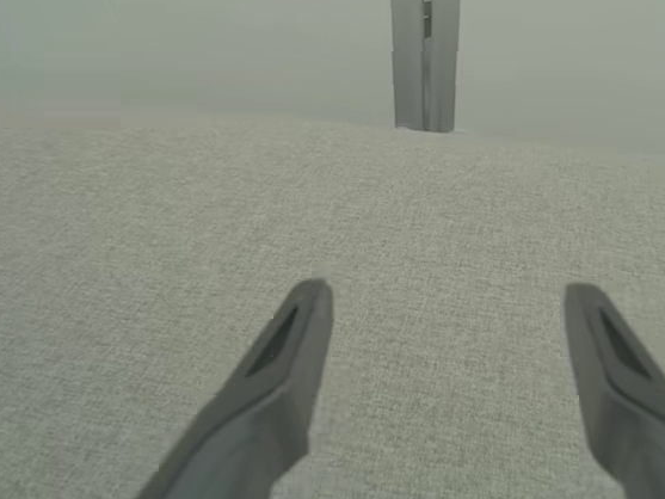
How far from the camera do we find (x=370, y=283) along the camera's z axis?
27.2 cm

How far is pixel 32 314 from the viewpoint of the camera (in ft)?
0.906

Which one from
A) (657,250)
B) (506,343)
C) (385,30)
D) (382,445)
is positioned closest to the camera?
(382,445)

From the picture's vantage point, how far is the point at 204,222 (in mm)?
324

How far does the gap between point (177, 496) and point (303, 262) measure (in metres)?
0.219

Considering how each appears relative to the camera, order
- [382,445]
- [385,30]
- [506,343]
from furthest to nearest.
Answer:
[385,30] > [506,343] > [382,445]

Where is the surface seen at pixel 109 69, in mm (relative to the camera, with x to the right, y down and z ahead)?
(-288, -235, 821)

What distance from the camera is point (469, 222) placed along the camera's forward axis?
307 mm

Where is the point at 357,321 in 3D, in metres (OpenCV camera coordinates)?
(0.011, 0.031, 0.251)

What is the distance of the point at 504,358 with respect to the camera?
0.228m

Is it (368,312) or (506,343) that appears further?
(368,312)

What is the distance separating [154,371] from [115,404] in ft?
0.059

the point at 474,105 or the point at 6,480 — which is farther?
the point at 474,105

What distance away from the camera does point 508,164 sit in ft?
1.227

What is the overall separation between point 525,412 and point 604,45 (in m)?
0.542

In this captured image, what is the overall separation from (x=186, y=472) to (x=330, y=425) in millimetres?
145

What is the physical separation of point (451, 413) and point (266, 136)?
27.3cm

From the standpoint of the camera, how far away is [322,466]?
201 millimetres

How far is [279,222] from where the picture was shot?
12.55 inches

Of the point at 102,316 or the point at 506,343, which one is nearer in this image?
the point at 506,343

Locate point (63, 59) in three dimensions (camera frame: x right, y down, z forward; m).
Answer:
(-0.350, -0.252, 0.834)

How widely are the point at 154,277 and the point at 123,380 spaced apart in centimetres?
6.1

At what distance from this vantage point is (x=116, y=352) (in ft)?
0.828
